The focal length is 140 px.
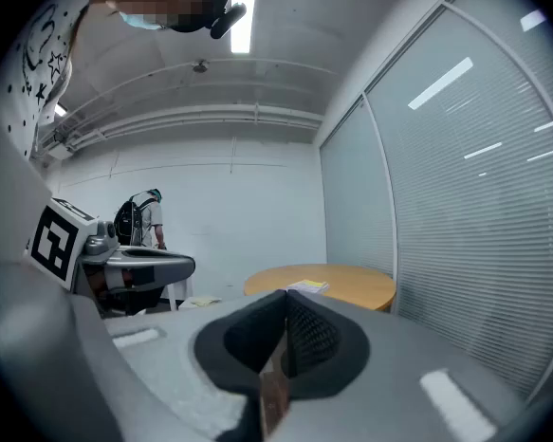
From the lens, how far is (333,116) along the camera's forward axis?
1626mm

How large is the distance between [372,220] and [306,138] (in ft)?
6.849

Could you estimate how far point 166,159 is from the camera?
6.819 ft

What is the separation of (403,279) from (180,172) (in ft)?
10.107

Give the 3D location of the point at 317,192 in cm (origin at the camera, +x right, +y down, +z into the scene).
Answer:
(64.7, -46.3, 218.6)

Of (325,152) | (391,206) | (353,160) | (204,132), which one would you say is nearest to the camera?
(391,206)

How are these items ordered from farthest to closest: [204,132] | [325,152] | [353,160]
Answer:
[204,132] > [325,152] > [353,160]

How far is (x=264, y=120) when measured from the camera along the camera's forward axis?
6.455 ft

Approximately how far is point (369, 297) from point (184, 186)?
102.78 inches

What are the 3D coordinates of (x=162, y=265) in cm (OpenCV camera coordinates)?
(-12.4, 4.8, 13.1)

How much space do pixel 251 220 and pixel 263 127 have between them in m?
1.763

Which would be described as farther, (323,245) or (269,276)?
(323,245)

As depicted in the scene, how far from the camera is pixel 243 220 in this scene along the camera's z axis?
2.102 metres

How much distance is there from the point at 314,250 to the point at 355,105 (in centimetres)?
199.9

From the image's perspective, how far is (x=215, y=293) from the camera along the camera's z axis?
192.2cm

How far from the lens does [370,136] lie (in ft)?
3.443

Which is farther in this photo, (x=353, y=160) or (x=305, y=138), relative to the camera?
(x=305, y=138)

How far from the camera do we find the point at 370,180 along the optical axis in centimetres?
111.5

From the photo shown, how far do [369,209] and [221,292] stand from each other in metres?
2.181

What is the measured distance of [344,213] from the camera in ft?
5.022

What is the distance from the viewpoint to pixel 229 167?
219.4cm

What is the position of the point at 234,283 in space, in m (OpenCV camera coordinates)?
(-0.619, 0.909, 1.978)

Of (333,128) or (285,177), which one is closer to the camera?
(333,128)
